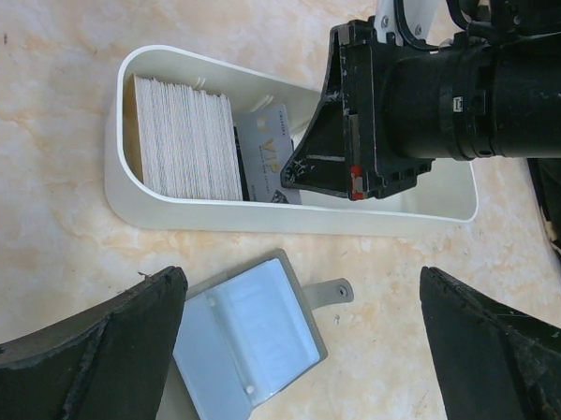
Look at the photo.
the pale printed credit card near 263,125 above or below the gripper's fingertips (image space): Above.
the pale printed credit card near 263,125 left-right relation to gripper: Left.
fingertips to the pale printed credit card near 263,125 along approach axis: 17.7 cm.
